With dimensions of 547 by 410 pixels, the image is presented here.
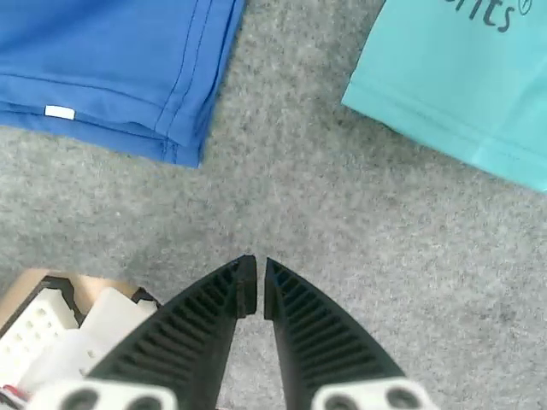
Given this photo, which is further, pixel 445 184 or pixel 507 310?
pixel 507 310

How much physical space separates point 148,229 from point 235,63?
0.351ft

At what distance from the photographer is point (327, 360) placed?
8.7 centimetres

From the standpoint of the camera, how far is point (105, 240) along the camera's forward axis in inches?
8.91

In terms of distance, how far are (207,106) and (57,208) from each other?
0.10 m

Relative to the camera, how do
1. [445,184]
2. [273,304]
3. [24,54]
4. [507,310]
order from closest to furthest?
[273,304], [24,54], [445,184], [507,310]

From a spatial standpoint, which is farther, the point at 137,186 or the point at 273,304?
the point at 137,186

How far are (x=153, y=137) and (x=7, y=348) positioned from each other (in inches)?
5.99

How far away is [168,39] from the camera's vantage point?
0.20 m

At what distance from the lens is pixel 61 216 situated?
0.22m

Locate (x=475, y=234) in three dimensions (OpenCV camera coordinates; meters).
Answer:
(0.131, 0.020, 0.262)

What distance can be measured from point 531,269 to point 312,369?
0.843ft

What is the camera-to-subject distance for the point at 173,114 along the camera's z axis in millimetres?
205

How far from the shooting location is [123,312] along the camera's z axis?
203 millimetres

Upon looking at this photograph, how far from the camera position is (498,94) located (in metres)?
0.19

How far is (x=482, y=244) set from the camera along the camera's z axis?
0.869 ft

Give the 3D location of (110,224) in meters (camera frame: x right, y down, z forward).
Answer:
(-0.099, 0.011, 0.224)

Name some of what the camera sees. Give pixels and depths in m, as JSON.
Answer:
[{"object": "small white label", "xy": [59, 112], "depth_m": 0.203}]
